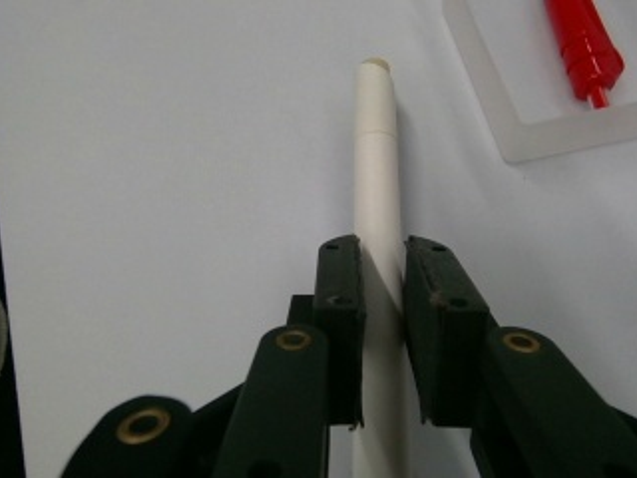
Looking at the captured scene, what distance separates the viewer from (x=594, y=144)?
12.7 centimetres

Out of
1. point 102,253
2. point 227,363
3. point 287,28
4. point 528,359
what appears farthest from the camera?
point 287,28

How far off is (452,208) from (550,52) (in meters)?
0.070

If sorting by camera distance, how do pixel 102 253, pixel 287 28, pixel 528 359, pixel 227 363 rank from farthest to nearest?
pixel 287 28, pixel 102 253, pixel 227 363, pixel 528 359

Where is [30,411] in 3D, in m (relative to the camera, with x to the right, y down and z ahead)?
(-0.081, 0.049, 0.125)

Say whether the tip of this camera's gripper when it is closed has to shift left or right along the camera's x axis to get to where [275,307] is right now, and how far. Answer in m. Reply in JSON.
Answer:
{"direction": "left", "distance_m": 0.026}

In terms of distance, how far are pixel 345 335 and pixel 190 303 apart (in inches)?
2.89

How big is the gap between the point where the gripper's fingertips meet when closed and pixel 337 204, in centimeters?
3.0

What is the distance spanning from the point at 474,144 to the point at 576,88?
0.117 ft

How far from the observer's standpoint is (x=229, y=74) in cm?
16.5

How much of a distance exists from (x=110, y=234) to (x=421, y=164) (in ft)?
0.339

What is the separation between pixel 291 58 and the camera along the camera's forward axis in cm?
16.3

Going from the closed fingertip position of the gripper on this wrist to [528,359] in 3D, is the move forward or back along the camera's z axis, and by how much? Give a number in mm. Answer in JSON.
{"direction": "back", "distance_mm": 52}

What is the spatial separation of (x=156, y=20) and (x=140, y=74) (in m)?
0.029

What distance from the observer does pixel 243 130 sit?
0.153m

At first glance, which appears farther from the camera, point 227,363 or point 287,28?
point 287,28

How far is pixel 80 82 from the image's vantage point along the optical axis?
0.577ft

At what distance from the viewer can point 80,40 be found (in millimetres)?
186

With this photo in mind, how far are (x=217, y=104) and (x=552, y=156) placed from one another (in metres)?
0.115

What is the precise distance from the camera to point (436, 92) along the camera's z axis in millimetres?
145

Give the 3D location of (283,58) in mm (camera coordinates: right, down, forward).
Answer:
(-13, -68, 164)

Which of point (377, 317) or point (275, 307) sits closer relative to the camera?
point (377, 317)

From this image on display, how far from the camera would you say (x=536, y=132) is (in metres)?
0.119

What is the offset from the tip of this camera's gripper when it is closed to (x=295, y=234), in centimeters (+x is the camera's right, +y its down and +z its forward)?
(-2.1, -0.8, 2.1)

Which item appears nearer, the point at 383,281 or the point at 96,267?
the point at 383,281

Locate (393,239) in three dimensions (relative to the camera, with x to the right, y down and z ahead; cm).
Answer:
(1.6, 0.0, 9.2)

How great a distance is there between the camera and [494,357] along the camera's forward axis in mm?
62
